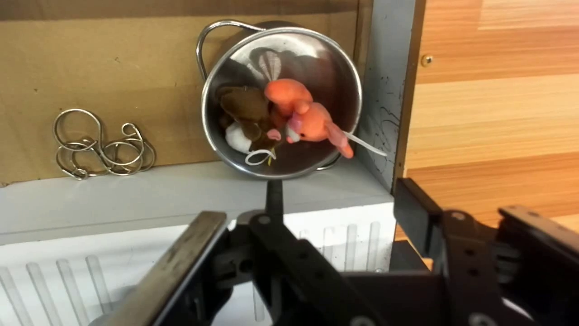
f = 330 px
Prompt: How far from the camera would you say point (x=463, y=273) is? In m, please. Digits only.
Response: 0.082

Prompt: What's the length of the vector from point (x=155, y=120) to point (x=136, y=243)? In m, please. Digits only.
Response: 0.107

Prompt: What's the distance from my viewpoint to point (x=155, y=120)? In m, please. Digits only.
Response: 0.280

Prompt: Please compute the straight-line distance between point (x=320, y=110) and point (x=97, y=304). In m, please. Digits only.
Response: 0.215

Prompt: Find the real distance, not the image one, between point (x=358, y=199) and point (x=463, y=273). In m, please. Digits only.
Response: 0.169

Prompt: What's the distance to point (x=97, y=304) from the camera position? In m, please. Digits only.
Response: 0.236

